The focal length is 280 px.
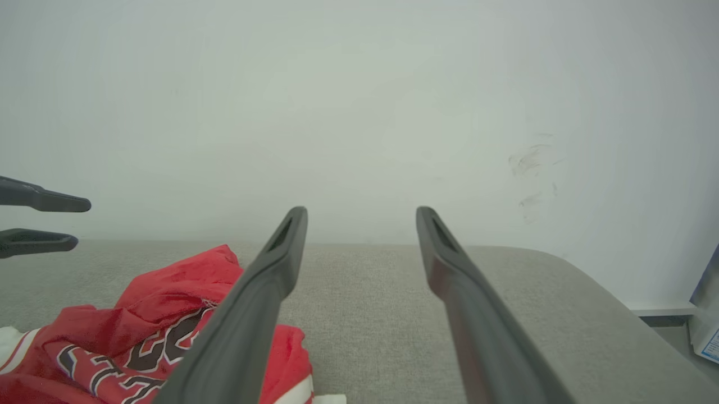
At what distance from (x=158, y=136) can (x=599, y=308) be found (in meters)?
0.83

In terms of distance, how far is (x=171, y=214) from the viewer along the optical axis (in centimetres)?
65.7

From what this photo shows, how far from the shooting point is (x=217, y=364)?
56 millimetres

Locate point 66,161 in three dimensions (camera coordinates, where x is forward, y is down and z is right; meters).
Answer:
(0.624, -0.089, -0.695)

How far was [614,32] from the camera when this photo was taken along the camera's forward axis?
0.49 meters

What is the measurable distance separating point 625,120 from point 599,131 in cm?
5.5

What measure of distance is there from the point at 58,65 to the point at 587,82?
3.600 feet

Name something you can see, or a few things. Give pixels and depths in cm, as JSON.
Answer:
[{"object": "smooth pale wall", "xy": [360, 83], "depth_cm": 53.9}]

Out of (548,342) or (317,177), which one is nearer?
(548,342)

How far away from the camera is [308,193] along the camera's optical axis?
2.040 ft

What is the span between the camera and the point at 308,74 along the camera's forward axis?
1.762ft

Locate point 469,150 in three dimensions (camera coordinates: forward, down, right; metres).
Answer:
(0.574, -0.104, 0.236)

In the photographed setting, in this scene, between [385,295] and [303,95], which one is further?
[303,95]

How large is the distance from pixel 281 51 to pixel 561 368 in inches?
24.57

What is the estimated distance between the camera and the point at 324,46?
0.52 meters

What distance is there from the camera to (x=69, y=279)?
35.9 cm

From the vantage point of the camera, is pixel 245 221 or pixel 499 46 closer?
pixel 499 46

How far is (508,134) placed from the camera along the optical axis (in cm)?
56.0
